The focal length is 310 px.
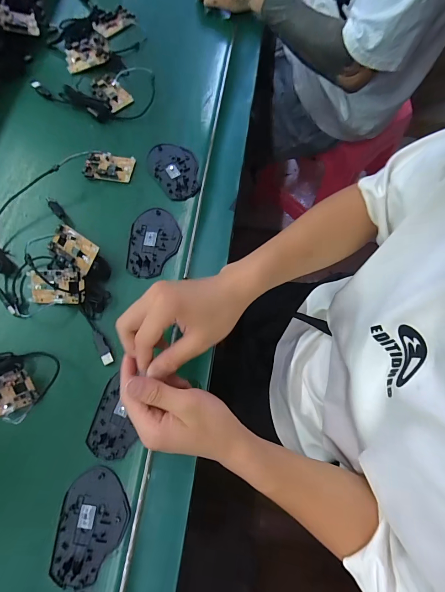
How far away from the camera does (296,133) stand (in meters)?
0.797

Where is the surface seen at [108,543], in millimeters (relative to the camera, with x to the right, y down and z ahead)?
(-123, 269, 332)

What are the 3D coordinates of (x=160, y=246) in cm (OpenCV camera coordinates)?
(-9.1, -7.2, 44.7)

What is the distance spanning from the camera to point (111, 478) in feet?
1.154

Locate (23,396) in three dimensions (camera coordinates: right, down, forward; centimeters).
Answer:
(-24.6, 12.4, 37.9)

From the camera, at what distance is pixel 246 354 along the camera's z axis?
54.9cm

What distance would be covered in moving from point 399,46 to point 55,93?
0.612 meters

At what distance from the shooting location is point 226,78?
1.858 ft

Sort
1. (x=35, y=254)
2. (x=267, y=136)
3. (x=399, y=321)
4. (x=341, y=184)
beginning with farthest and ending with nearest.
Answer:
(x=341, y=184), (x=267, y=136), (x=35, y=254), (x=399, y=321)

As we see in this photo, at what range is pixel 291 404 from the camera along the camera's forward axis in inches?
18.44

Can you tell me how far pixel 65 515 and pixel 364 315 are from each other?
409mm

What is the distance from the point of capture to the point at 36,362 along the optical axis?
0.399 m

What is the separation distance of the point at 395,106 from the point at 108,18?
26.49 inches

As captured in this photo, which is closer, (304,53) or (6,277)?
(6,277)

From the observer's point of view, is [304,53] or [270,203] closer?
[304,53]

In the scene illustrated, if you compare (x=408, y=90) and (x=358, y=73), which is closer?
(x=358, y=73)

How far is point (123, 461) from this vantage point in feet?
1.177

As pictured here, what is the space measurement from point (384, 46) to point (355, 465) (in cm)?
66.1

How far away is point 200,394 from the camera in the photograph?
0.961 ft

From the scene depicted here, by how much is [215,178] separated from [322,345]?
12.35 inches

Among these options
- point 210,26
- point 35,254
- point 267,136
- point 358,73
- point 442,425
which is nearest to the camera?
point 442,425

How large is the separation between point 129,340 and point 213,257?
0.639 ft

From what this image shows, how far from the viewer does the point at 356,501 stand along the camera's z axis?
1.009ft
